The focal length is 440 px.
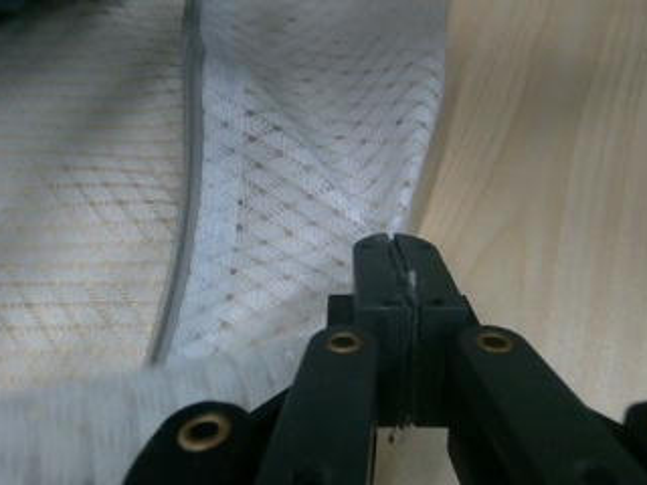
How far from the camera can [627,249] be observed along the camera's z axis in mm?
114

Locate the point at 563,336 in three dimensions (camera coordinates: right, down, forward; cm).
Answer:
(6.1, 2.4, 10.6)

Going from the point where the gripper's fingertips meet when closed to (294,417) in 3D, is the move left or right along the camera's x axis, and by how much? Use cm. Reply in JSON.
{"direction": "left", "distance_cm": 2.2}

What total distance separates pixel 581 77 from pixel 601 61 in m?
0.011

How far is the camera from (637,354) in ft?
0.342

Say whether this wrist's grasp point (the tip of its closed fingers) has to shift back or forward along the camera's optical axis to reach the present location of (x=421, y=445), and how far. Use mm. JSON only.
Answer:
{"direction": "back", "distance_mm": 28}

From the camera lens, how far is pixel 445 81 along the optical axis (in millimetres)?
133

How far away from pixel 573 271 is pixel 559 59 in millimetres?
74

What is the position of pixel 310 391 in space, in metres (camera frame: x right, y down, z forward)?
(-0.002, 0.020, 0.059)

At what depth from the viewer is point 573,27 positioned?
0.472 ft

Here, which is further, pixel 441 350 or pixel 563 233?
pixel 563 233

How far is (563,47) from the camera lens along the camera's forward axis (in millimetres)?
141

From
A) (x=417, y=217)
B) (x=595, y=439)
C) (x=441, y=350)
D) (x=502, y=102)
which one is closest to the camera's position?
(x=595, y=439)

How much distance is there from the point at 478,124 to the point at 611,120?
0.140 ft

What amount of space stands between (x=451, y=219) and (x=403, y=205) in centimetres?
2.3

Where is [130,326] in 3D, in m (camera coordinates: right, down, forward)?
(-0.044, 0.019, 0.105)

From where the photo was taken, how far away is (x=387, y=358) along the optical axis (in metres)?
0.076

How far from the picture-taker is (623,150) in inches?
4.95

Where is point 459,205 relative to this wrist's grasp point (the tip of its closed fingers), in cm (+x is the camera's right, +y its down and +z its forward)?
(2.0, -1.8, 0.9)

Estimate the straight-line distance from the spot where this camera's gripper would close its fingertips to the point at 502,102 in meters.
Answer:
0.067

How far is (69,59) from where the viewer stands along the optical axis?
14.6cm

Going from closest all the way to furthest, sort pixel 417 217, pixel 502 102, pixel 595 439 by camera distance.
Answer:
pixel 595 439
pixel 417 217
pixel 502 102

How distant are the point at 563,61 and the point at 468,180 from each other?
58 millimetres

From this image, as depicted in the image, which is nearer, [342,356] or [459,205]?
[342,356]

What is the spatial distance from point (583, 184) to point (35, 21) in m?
0.181

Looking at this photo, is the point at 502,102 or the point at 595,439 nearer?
the point at 595,439

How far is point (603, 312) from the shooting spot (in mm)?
108
